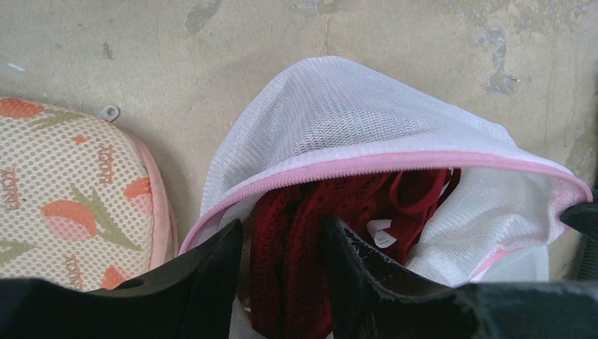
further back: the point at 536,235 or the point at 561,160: The point at 561,160.
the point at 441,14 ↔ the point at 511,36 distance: 7 cm.
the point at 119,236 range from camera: 17 cm.
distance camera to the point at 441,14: 24 cm.
